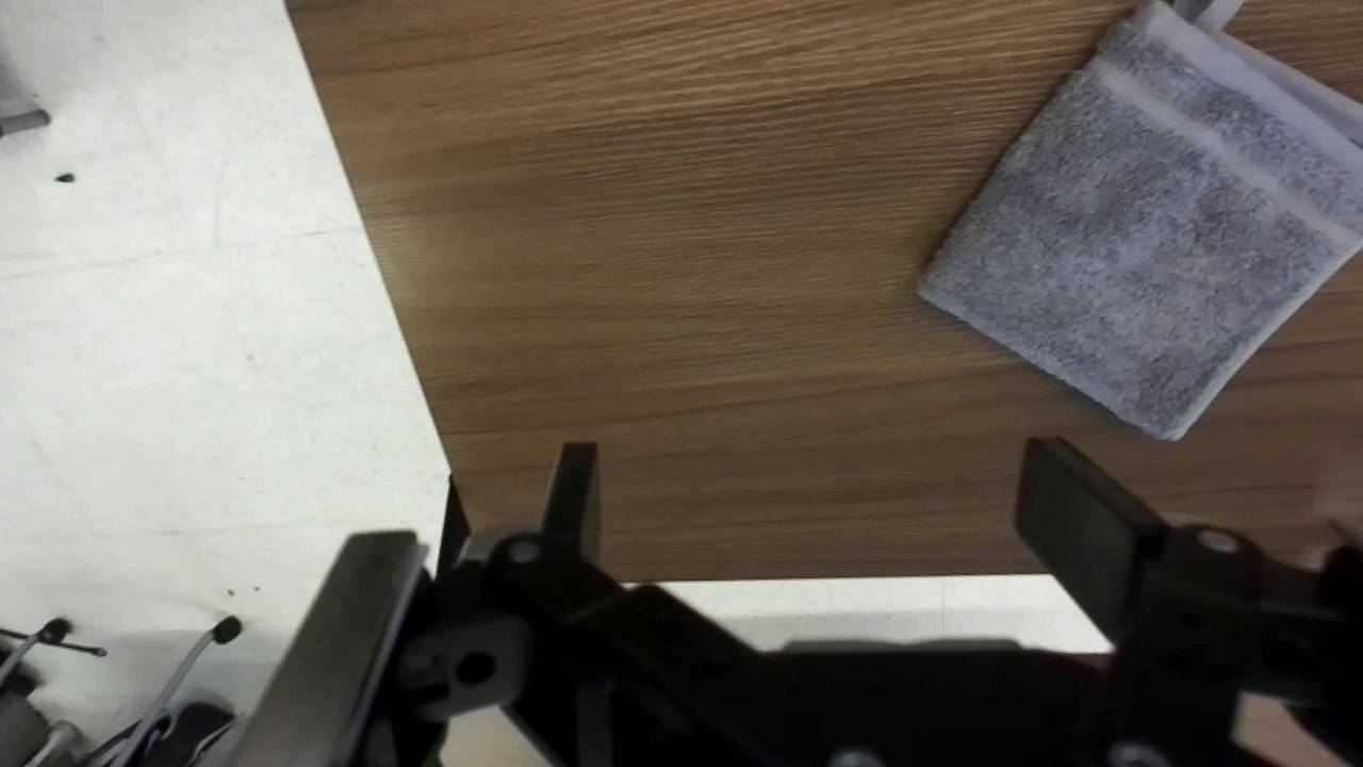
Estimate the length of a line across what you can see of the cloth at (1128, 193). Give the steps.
Physical size ≈ 18.1 cm
Endpoints: (1027, 127), (1300, 306)
Size in pixels = sqrt((1300 - 1027)^2 + (306 - 127)^2) = 326 px
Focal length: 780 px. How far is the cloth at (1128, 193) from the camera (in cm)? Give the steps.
Depth = focal length * physical size / size in pixels = 780 * 18.1 / 326 = 43.3 cm
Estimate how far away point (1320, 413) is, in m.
0.470
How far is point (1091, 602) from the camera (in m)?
0.136
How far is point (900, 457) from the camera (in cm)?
53.3
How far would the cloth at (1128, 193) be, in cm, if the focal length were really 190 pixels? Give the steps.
Depth = focal length * physical size / size in pixels = 190 * 18.1 / 326 = 10.5 cm
